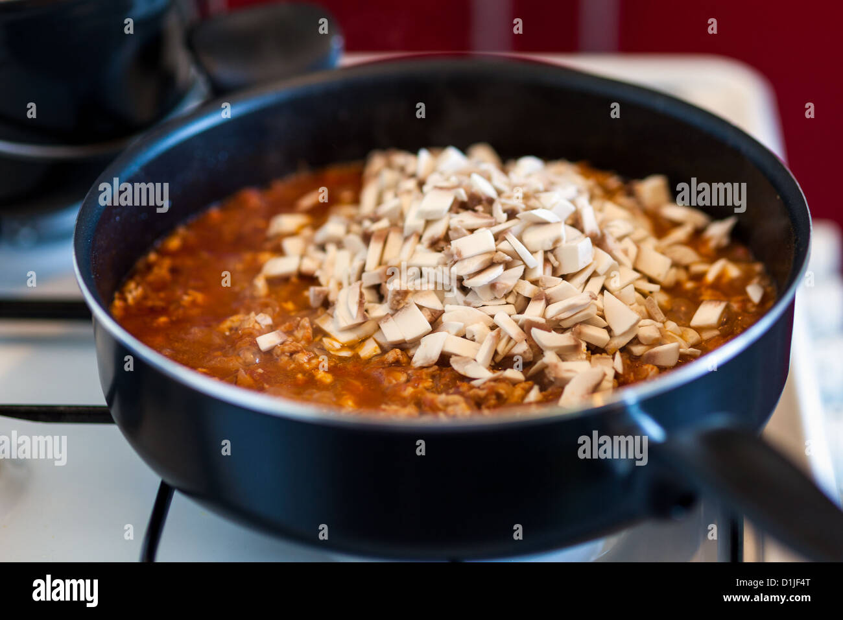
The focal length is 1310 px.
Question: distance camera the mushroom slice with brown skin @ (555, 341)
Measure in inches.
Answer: 18.9

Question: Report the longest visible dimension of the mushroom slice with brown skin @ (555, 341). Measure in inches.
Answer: 0.7

